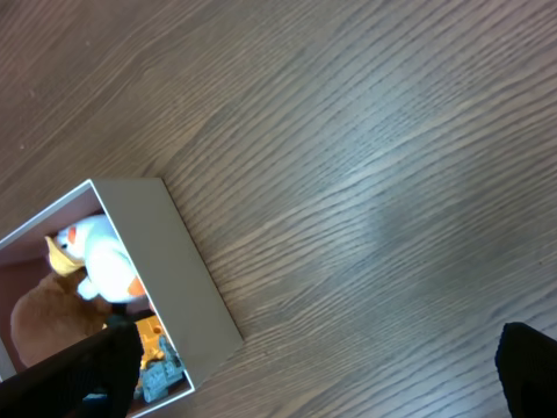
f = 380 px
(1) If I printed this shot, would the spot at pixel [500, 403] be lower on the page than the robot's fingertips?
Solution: Yes.
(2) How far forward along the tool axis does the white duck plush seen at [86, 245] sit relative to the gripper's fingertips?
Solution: 23.1 centimeters.
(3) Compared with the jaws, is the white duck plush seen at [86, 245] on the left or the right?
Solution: Left.
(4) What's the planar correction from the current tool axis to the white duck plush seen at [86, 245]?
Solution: 21.4 centimeters to the left / 10.7 centimeters down.
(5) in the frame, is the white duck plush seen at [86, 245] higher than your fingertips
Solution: Yes.
